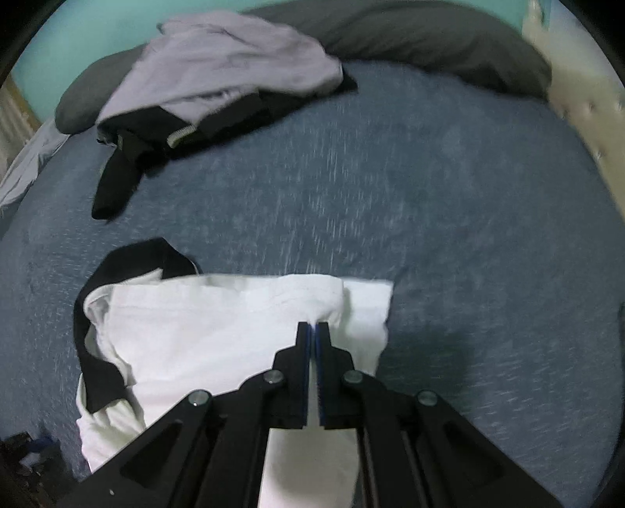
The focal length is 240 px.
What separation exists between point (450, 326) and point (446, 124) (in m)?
0.318

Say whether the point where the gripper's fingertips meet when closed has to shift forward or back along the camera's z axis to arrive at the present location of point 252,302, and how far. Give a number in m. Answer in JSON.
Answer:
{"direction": "forward", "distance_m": 0.031}

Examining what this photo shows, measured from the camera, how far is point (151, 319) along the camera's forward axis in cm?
15.1

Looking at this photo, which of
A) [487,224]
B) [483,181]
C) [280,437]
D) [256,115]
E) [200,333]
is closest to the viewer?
[280,437]

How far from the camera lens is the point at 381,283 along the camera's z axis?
17.5 cm

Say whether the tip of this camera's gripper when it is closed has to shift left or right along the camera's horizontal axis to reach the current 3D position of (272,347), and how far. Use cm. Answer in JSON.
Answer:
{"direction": "left", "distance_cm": 2.5}

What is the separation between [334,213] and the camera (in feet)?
0.699

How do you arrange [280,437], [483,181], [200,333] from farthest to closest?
[483,181] → [200,333] → [280,437]

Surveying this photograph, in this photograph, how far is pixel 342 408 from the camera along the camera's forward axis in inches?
2.74

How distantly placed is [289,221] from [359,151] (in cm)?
12.9

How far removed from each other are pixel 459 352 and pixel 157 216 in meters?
0.322

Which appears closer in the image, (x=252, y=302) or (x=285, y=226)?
(x=252, y=302)

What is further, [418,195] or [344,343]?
[418,195]

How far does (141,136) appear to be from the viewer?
0.781 ft

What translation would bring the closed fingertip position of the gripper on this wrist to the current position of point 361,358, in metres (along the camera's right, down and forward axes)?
(0.033, 0.026, 0.020)

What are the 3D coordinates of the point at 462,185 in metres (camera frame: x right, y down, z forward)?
(0.176, -0.093, 0.225)

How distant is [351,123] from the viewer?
0.286 m

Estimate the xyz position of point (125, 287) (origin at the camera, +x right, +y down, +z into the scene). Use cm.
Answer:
(-15.7, 1.9, 15.8)

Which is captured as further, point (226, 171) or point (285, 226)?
point (226, 171)

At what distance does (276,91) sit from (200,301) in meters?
0.312

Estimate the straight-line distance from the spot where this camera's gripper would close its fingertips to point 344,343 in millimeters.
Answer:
36

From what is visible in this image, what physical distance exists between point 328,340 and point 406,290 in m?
0.095

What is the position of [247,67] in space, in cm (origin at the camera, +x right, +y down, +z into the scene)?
(-10.1, -32.3, 27.9)

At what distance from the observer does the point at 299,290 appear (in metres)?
0.159

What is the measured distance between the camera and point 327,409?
0.069m

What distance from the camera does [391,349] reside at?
6.10 inches

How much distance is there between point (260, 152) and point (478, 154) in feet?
0.990
